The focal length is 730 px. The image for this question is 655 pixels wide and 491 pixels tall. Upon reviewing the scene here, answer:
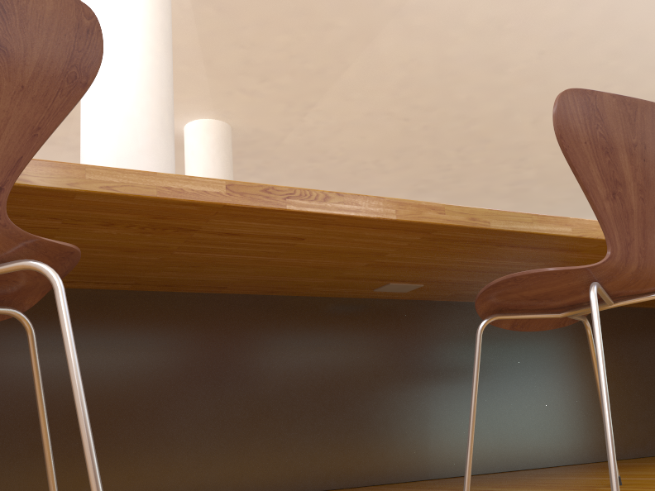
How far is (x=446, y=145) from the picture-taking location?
7415 millimetres

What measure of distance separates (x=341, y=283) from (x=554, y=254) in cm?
57

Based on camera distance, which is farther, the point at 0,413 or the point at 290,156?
the point at 290,156

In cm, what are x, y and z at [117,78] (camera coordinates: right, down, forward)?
(-94, -75, 334)

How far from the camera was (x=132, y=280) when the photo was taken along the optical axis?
1830 mm

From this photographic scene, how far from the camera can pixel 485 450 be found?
2321mm

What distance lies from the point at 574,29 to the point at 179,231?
4923mm

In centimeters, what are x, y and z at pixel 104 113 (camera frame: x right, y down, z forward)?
(-99, -59, 330)

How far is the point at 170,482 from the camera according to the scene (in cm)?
185

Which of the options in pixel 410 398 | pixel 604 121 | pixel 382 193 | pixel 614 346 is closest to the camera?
pixel 604 121

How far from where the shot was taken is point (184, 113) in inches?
253

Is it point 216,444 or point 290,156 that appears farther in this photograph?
point 290,156

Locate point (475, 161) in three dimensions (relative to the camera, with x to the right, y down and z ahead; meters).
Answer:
(1.58, -0.89, 7.83)

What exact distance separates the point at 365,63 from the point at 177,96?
1575 millimetres

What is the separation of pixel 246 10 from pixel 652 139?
4.21 m

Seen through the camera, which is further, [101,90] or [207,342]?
[101,90]

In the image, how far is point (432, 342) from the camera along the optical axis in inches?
92.1

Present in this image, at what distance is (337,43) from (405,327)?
148 inches

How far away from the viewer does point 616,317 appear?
276 cm

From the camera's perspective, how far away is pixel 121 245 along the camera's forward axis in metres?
1.53

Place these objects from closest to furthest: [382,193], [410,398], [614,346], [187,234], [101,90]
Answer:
[187,234] < [410,398] < [614,346] < [101,90] < [382,193]

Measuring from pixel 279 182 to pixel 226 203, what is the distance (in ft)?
22.2

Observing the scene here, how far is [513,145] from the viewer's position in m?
7.50
